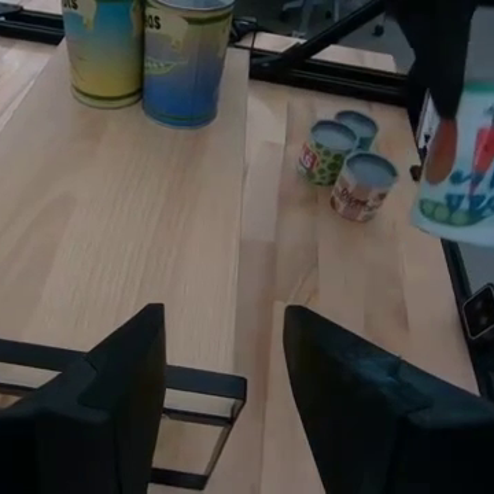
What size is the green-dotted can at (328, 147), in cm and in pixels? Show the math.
Actual size ≈ 8.3 cm
Endpoints: (311, 182), (340, 124)
Size in pixels = √((340 - 311)² + (182 - 124)²) = 65 px
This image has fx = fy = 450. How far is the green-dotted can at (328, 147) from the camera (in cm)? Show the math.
Distance from the camera = focal length · actual size / size in pixels = 450 · 8.3 / 65 = 57.5 cm
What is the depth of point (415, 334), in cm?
44.4
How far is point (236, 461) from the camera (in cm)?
35.1
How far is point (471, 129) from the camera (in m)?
0.234
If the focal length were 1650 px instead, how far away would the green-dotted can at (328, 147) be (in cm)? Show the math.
Distance from the camera = focal length · actual size / size in pixels = 1650 · 8.3 / 65 = 210.7 cm
